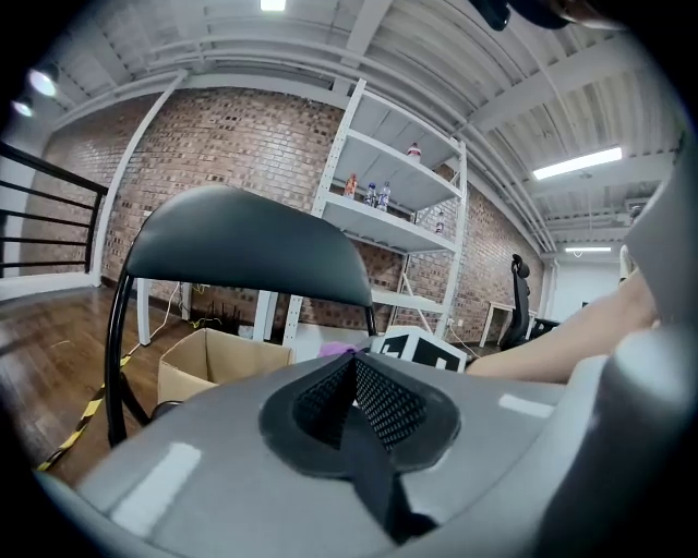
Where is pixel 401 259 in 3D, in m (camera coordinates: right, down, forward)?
(0.515, -0.159, 1.596)

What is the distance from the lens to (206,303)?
1076mm

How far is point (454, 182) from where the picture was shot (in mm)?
1131

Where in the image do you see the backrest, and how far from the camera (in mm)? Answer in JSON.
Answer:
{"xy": [245, 254], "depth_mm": 231}

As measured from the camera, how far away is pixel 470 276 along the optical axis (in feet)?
6.580

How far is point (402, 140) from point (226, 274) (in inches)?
61.39

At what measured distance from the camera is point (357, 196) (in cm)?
142.2

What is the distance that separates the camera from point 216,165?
1.026 meters

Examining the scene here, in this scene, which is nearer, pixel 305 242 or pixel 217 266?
pixel 217 266

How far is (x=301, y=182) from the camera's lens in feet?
4.170

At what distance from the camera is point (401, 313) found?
165.4 cm

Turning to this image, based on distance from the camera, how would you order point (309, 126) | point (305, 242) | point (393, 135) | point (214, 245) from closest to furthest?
point (214, 245)
point (305, 242)
point (393, 135)
point (309, 126)

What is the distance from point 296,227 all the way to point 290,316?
0.517 metres

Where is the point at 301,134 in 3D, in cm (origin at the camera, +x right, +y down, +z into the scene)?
(-45.2, -131.6, 122.0)

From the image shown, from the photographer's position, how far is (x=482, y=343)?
2253 mm

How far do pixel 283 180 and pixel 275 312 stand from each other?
1.112m

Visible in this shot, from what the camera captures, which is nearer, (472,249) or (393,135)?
(393,135)

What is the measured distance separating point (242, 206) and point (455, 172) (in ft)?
8.696
